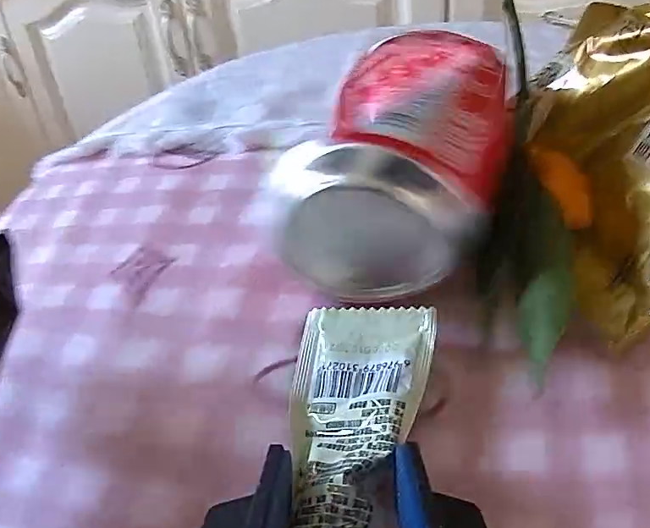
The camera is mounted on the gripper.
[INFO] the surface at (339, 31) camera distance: 713 millimeters
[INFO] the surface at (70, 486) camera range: 125 millimeters
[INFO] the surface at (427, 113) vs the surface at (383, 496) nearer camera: the surface at (383, 496)
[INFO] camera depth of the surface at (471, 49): 164 millimeters
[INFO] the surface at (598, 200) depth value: 164 millimeters
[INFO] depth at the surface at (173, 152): 254 millimeters
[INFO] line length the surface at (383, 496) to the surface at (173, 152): 201 millimeters
